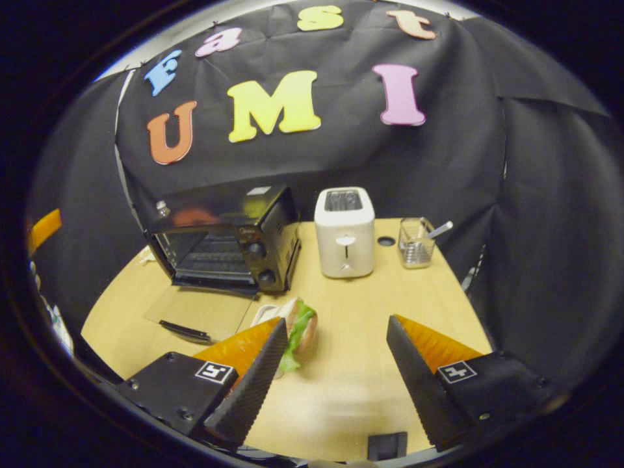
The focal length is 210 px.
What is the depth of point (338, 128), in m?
0.636
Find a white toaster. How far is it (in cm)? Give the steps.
Pixel: (344, 212)
Endpoints: (316, 232), (373, 232)
Size in the image = 373 − 316 = 57 px
True size ≈ 11.5 cm
Depth = focal length × true size ÷ size in the image = 210 × 11.5 ÷ 57 = 42.4 cm
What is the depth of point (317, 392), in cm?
23.7
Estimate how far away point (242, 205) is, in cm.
42.2
